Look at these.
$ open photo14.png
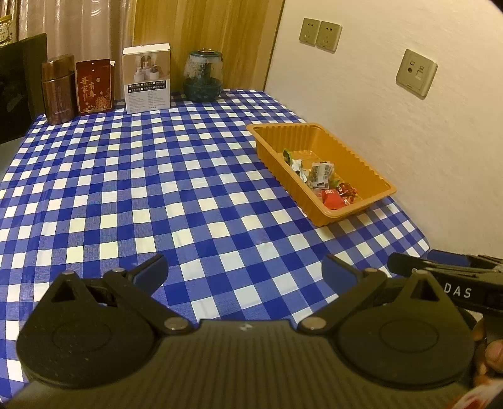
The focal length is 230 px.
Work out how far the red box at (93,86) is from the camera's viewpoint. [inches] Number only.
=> 20.2
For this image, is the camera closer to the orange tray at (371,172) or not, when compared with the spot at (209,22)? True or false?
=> True
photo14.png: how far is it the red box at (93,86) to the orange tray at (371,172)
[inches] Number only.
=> 29.6
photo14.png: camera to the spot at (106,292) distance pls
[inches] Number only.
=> 3.0
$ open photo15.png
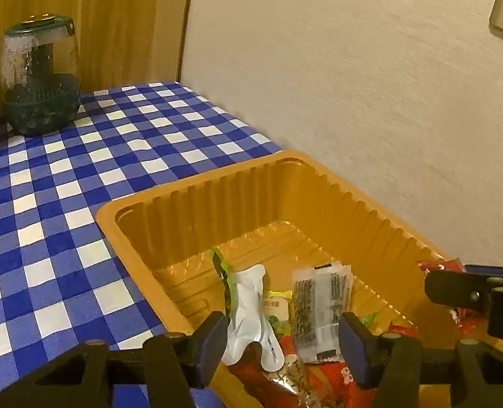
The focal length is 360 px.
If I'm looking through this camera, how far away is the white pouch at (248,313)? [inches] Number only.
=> 9.4
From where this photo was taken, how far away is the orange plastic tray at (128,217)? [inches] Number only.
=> 10.5
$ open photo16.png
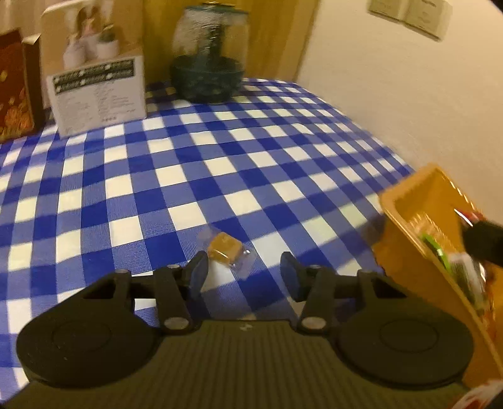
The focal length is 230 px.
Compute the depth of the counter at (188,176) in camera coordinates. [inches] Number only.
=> 9.3
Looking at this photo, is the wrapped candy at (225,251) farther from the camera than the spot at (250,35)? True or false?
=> False
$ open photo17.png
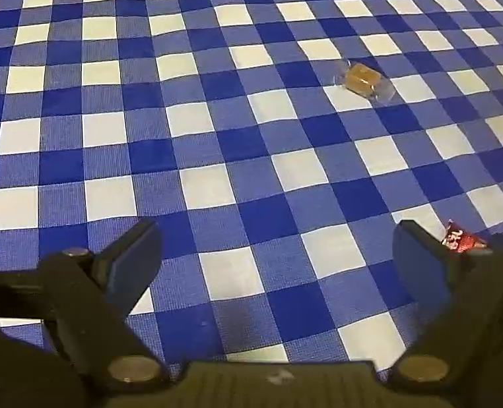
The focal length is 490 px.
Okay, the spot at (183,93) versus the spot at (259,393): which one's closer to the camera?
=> spot at (259,393)
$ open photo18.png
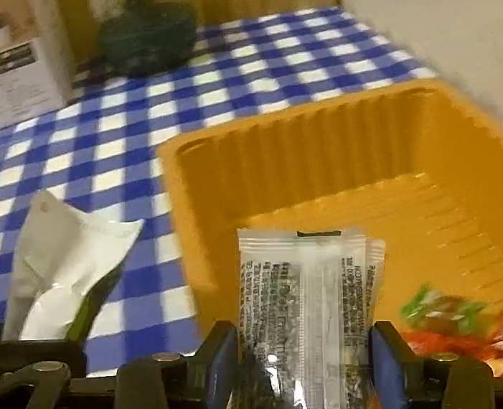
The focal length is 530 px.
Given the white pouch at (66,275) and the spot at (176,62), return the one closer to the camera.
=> white pouch at (66,275)
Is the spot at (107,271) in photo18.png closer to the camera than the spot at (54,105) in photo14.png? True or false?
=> True
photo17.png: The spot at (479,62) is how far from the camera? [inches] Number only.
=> 14.8
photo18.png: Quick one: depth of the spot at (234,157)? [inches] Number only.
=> 14.7
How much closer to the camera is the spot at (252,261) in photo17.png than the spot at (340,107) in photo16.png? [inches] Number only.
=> 8.6
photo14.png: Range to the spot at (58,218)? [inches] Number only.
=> 11.8
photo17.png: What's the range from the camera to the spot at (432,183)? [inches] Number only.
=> 11.5
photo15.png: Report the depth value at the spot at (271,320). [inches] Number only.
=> 10.1
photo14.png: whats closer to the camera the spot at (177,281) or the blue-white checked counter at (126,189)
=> spot at (177,281)
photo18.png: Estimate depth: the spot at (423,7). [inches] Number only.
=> 21.0
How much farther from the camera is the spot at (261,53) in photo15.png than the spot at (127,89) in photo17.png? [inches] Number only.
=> 7.0
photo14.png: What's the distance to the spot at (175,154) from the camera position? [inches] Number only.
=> 18.9
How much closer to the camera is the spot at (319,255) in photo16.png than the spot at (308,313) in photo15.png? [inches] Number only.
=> 2.3
